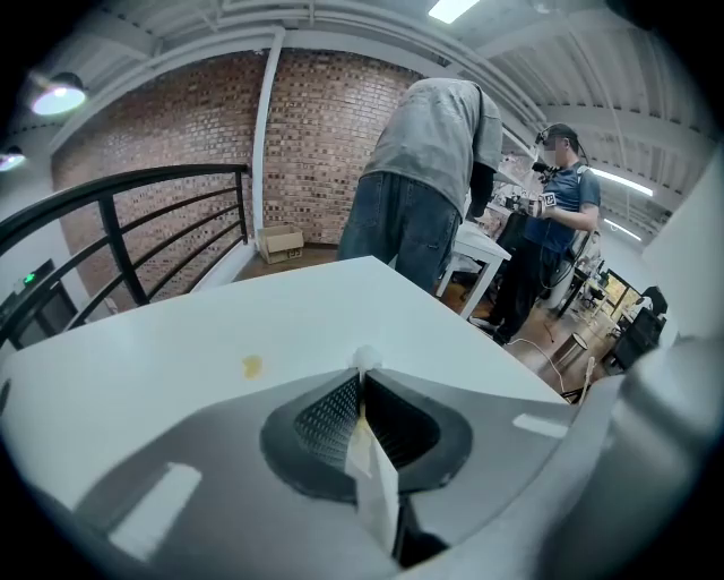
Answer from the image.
Please tell me the depth of the yellow stain at pixel (251,366) as seen from the camera.

11.5 cm.

Please tell me the depth of pixel (287,324) as seen from the camera.

15.8 cm.

Please tell me the depth of pixel (415,351) as seen from the camera.

15.7 cm.

Please tell me the depth of pixel (450,339) as seen from the camera.

17.7 cm.

Please tell me the depth of pixel (364,331) as seen from the camera.

16.9 cm.

Please tell me the depth of pixel (273,384) as seen from the camera.

10.8 cm.

Range to pixel (497,354)?

16.4 cm.

